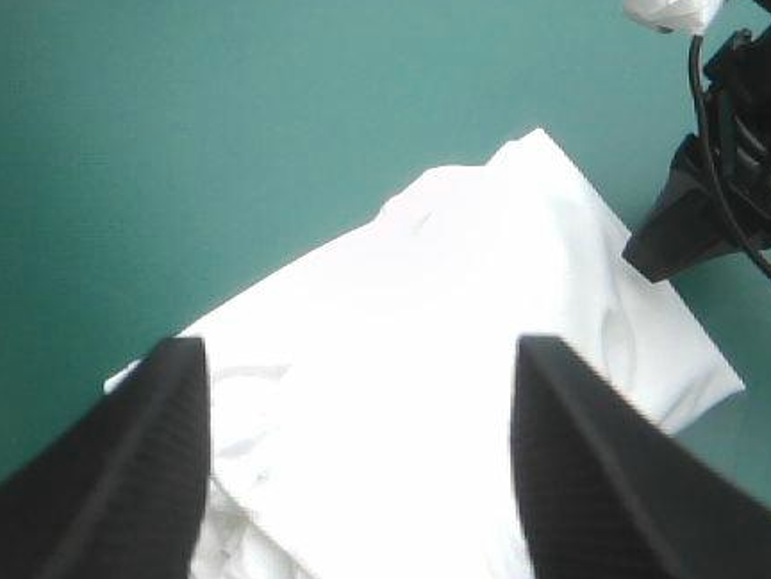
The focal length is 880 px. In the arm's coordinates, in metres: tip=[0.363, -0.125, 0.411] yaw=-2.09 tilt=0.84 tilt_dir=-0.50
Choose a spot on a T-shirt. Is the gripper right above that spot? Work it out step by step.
T-shirt: at (472, 369)
Where the gripper would land: (390, 558)
Offset right in the picture ≈ 0.045 m
Offset up in the picture ≈ 0.086 m
Picture right, in the arm's axes = (cos(yaw), sin(yaw)) = (cos(-2.09), sin(-2.09)) = (-0.496, -0.868)
Picture up, in the arm's axes = (-sin(yaw), cos(yaw)) = (0.868, -0.496)
Move = offset right × picture right + offset up × picture up = 0.045 × (-0.496, -0.868) + 0.086 × (0.868, -0.496) = (0.052, -0.082) m
New position = tip + move = (0.363, -0.125) + (0.052, -0.082) = (0.415, -0.207) m
Distance to move = √(0.052² + (-0.082)²) = 0.097 m
Lined up (within 0.02 m)? 0.097 ≥ 0.02, so no
